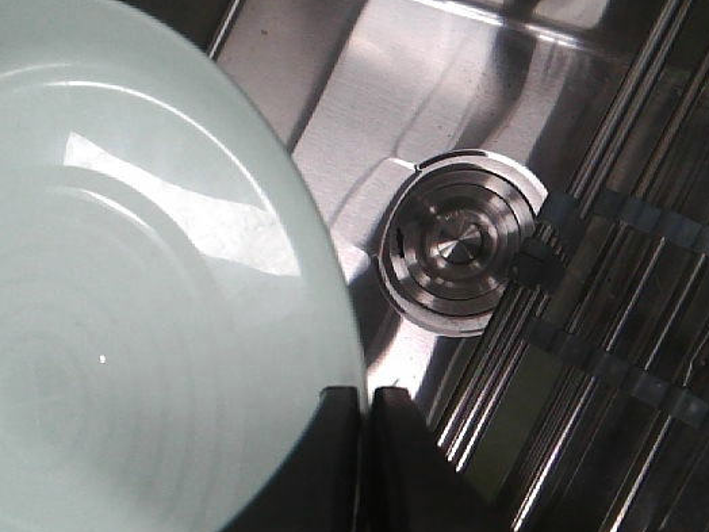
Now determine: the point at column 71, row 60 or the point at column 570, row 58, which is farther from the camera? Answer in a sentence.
The point at column 570, row 58 is further.
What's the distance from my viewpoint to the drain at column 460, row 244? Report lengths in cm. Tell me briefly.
Close to 49.5 cm.
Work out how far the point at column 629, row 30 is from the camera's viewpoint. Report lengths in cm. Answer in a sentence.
It's about 42.2 cm away.
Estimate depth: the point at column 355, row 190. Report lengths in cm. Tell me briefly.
About 53.7 cm.
